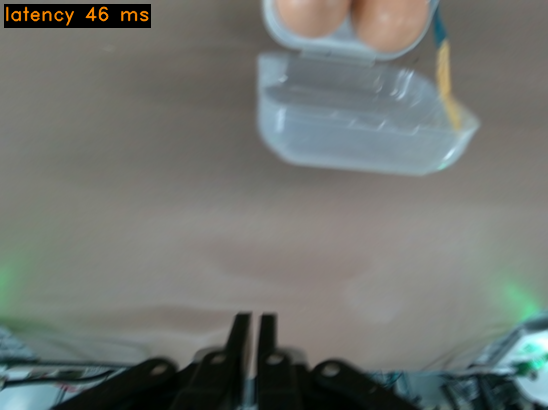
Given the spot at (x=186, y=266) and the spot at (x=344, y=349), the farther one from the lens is the spot at (x=344, y=349).
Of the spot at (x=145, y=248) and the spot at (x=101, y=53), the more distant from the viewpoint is the spot at (x=145, y=248).
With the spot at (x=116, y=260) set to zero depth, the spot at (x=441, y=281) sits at 7 cm.
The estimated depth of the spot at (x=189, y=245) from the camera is 39 cm.
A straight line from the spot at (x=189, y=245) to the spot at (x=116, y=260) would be 10 cm long.
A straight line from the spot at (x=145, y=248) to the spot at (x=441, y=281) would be 40 cm long.
